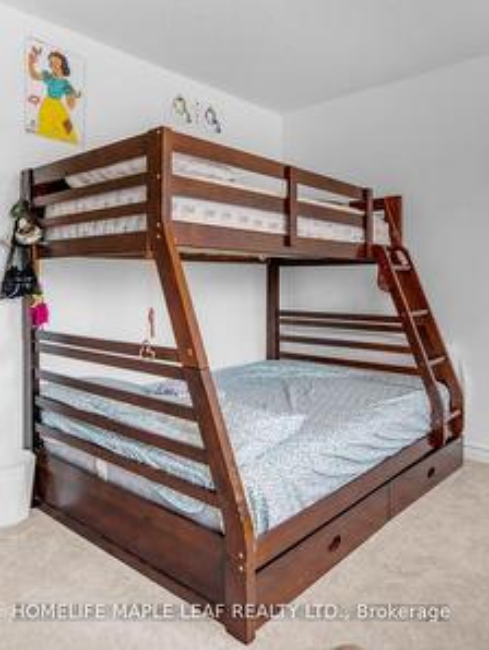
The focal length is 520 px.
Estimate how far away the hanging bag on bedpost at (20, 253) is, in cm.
250.0
